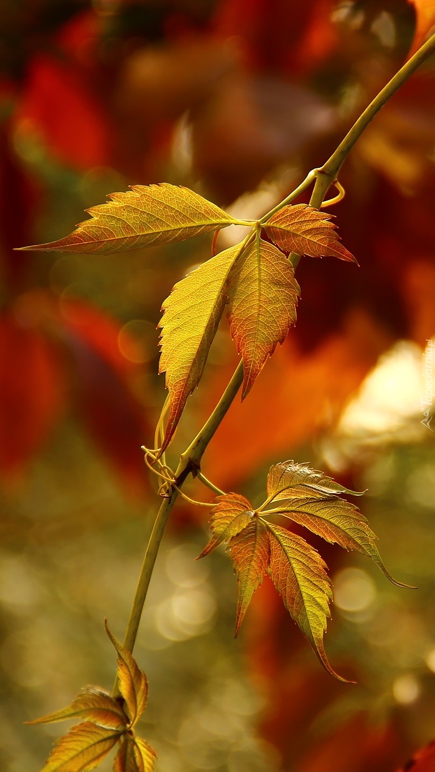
The true length of the orange-tinged leaf located at [142, 221], not its pixel size, is 5 cm.
Measured from the camera, the five-lobed leaf group located at [215, 280] is 25 cm away.
The camera's distance to the orange-tinged leaf located at [142, 221] comes out to 25 cm.
To fit around the five-lobed leaf group located at [215, 280], the fingers should spread 6 cm.
